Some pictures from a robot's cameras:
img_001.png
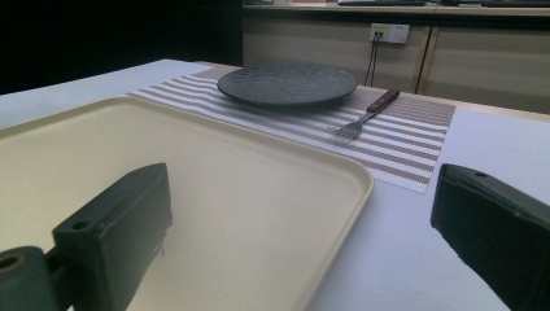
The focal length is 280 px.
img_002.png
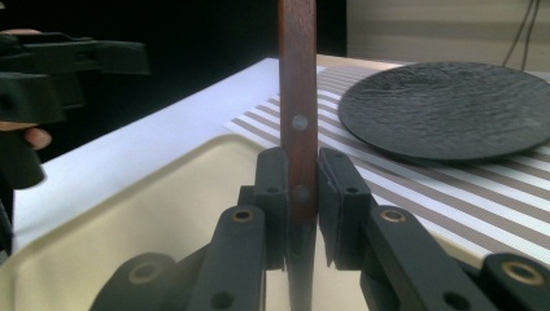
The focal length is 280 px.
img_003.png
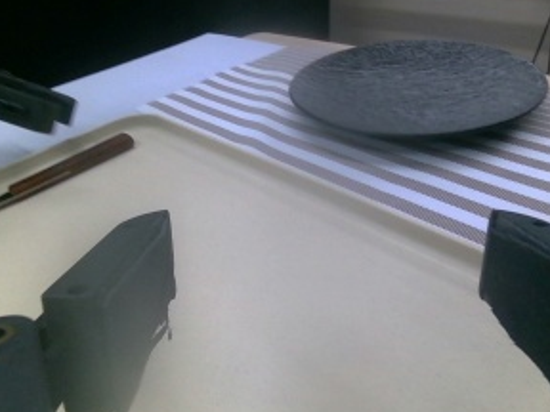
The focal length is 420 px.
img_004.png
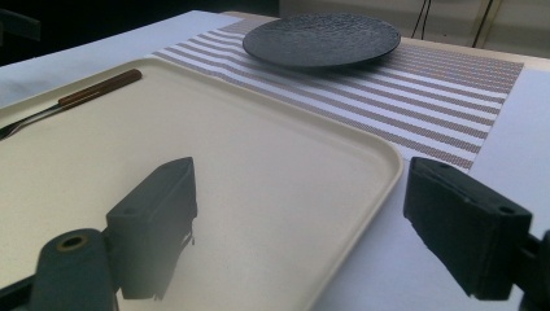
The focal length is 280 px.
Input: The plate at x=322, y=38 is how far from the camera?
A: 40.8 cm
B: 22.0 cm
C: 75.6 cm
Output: A
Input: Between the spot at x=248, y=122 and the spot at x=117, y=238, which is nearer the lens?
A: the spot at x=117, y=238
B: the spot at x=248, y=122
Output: A
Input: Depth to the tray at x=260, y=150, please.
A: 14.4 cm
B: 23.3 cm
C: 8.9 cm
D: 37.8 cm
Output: B
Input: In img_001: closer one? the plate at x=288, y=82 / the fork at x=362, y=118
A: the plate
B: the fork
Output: B
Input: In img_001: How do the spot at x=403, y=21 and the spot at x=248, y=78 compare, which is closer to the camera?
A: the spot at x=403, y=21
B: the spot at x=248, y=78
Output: B
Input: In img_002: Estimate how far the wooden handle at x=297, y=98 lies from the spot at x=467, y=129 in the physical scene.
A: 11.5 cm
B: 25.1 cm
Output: B
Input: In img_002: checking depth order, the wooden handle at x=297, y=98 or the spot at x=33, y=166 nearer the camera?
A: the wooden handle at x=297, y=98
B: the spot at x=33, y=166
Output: A
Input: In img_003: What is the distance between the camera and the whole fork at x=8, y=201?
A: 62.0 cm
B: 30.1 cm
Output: B
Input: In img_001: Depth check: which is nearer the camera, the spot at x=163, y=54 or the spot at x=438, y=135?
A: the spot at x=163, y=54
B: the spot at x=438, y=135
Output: B
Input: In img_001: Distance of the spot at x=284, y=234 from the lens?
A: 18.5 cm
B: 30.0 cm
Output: A
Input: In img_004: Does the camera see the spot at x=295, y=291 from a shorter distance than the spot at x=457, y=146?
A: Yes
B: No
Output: A
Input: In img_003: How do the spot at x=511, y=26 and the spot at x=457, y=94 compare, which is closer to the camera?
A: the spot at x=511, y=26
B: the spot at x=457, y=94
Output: B
